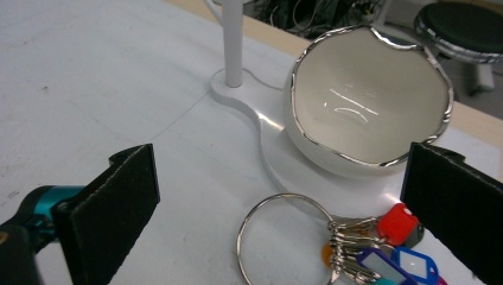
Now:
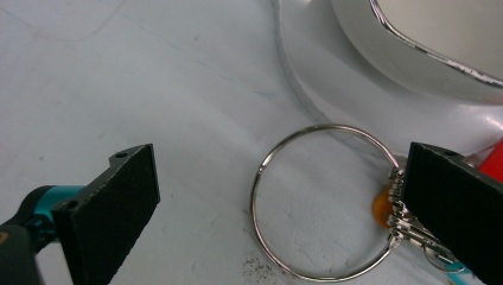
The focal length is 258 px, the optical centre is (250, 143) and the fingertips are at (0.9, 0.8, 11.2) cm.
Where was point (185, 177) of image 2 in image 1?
[194, 226]
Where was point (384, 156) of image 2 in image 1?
[324, 216]
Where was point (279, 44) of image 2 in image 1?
[260, 149]
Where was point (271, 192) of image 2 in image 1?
[251, 240]
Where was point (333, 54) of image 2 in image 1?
[291, 155]
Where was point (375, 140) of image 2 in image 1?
[317, 204]
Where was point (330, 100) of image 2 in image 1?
[289, 180]
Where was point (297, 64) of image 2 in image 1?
[270, 160]
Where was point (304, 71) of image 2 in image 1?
[274, 164]
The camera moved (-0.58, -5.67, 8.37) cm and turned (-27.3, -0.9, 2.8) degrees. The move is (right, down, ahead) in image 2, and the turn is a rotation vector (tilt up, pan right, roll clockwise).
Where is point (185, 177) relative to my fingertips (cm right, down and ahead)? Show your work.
In image 1: (194, 226)
Lens distortion: small
Without the rotation = (194, 226) rotated by (27.3, 0.9, -2.8) degrees = (201, 102)
Parallax in y = 102 - 177 = -75 px
Pixels from centre = 102 - 143 = -41 px
Depth = (focal length × move down - pixels from centre × move ahead) / parallax = (258 × (-5.67) - (-41) × 8.37) / (-75) = (-1462.86 - (-343.17)) / (-75) = -1119.69 / (-75) = 14.9 cm
Right of the camera = (x - centre x) × depth / focal length = (185 - 250) × 14.9 / 258 = -3.8 cm
Down from the camera = (y - centre y) × depth / focal length = (177 - 143) × 14.9 / 258 = 2.0 cm
From the fingertips = (right, down, depth) - fingertips = (-3.8, 2.0, 14.9) - (0.9, 0.8, 11.2) = (-4.7, 1.2, 3.7) cm
Is that point where the fingertips would close? no
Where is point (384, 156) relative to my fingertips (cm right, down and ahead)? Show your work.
In image 1: (324, 216)
Lens distortion: small
Without the rotation = (324, 216) rotated by (27.3, 0.9, -2.8) degrees = (328, 87)
Parallax in y = 87 - 156 = -69 px
Pixels from centre = 87 - 143 = -56 px
Depth = (focal length × move down - pixels from centre × move ahead) / parallax = (258 × (-5.67) - (-56) × 8.37) / (-69) = (-1462.86 - (-468.72)) / (-69) = -994.14 / (-69) = 14.4 cm
Right of the camera = (x - centre x) × depth / focal length = (384 - 250) × 14.4 / 258 = 7.5 cm
Down from the camera = (y - centre y) × depth / focal length = (156 - 143) × 14.4 / 258 = 0.7 cm
From the fingertips = (right, down, depth) - fingertips = (7.5, 0.7, 14.4) - (0.9, 0.8, 11.2) = (6.6, -0.1, 3.2) cm
Is that point where the fingertips would close? no
